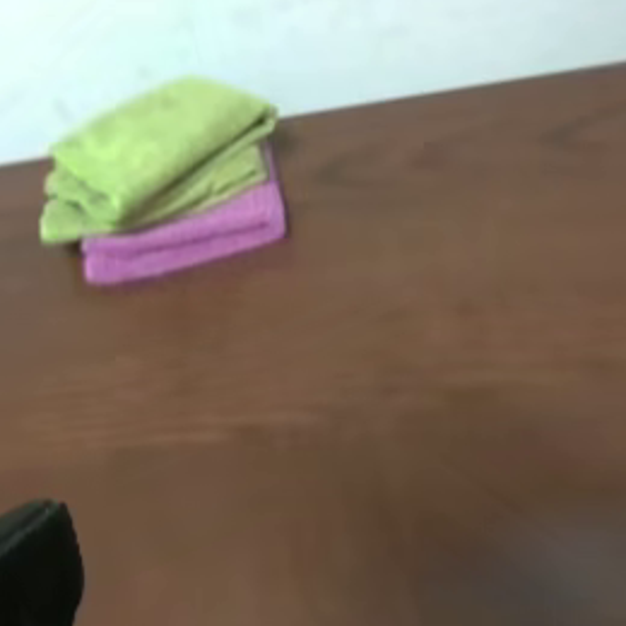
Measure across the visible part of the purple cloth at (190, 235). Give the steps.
True size ≈ 15.5 cm
Edge pixels: (87, 280), (279, 197)
Size in pixels = √((279 − 87)² + (280 − 197)²) = 209 px
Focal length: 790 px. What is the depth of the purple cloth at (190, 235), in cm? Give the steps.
Depth = focal length × true size / size in pixels = 790 × 15.5 / 209 = 58.6 cm
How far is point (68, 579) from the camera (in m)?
0.095
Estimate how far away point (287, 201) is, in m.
0.642
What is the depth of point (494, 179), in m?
0.629
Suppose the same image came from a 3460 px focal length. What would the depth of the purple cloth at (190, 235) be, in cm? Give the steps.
Depth = focal length × true size / size in pixels = 3460 × 15.5 / 209 = 256.6 cm
